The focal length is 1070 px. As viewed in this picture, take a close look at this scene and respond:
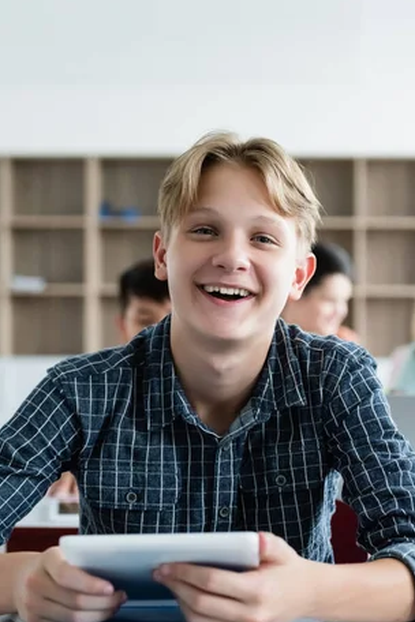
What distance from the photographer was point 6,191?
6.19 m

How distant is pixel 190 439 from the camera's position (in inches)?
56.4

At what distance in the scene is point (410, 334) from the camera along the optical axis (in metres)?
6.23

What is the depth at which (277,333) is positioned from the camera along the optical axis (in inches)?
60.3

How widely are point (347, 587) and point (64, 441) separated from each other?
451mm

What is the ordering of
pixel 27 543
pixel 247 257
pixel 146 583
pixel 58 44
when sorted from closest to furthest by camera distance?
pixel 146 583 < pixel 247 257 < pixel 27 543 < pixel 58 44

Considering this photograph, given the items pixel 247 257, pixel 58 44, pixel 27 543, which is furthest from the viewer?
pixel 58 44

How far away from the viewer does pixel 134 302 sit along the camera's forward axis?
3.22 metres

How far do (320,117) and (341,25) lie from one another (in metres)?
0.57

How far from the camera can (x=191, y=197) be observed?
1376mm

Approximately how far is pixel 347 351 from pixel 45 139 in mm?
5008

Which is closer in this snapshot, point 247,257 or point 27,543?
point 247,257

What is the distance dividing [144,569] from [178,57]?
5.35m

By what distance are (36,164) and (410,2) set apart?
2381mm

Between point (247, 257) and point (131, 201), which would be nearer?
point (247, 257)

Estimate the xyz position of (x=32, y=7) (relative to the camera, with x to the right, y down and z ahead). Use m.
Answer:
(-0.96, -1.67, 5.86)

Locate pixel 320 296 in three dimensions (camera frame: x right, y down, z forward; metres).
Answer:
(0.36, -0.05, 3.45)

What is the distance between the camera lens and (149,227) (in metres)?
6.20

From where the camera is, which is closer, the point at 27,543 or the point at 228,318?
the point at 228,318

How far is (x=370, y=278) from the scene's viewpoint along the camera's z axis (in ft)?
20.5

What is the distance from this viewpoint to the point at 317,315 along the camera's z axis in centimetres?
343

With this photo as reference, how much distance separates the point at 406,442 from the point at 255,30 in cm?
492

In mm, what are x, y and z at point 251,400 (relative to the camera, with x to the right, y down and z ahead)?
(60, 120, 1440)
